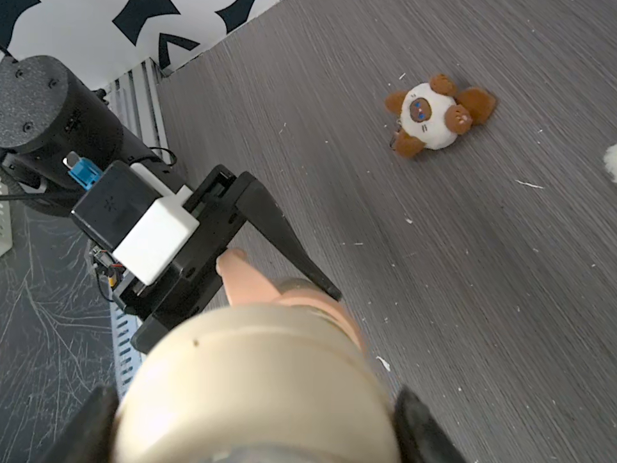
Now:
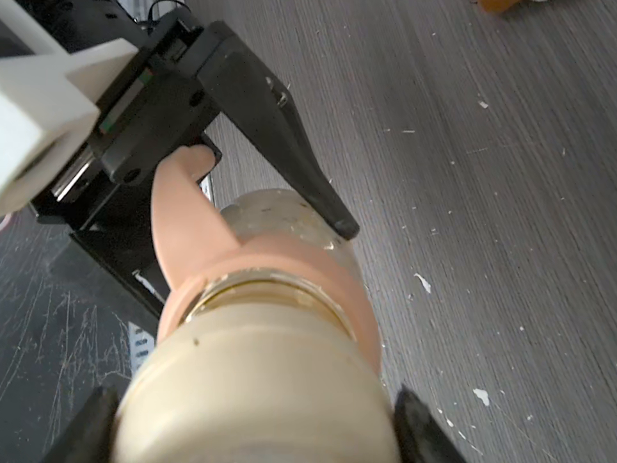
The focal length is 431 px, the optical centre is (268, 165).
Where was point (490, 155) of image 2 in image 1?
[419, 258]
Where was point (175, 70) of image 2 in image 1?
[220, 202]
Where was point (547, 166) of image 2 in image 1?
[458, 263]
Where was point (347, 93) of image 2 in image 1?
[309, 218]
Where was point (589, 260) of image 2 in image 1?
[496, 329]
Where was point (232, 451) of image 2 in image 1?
moved
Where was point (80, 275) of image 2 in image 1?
moved
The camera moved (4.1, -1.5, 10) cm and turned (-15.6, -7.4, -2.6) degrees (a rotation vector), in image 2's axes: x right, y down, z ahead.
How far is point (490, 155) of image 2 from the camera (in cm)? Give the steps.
Same point in image 1: (419, 258)
Lens distortion: small
Corrected for the turn = (419, 258) rotated by (15.6, 7.4, 2.6) degrees = (479, 149)
Parallax in x = 479 - 490 = -11 px
Pixels from centre = 479 - 268 = 211 px
Depth = (focal length × move right - pixels from centre × move ahead) / parallax = (431 × 4.1 - 211 × 10) / (-11) = (1767.1 - 2110) / (-11) = -342.9 / (-11) = 31.2 cm
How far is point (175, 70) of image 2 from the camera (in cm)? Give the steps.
Same point in image 1: (220, 202)
Lens distortion: small, but non-square pixels can throw off triangulation
Depth ≈ 16.4 cm
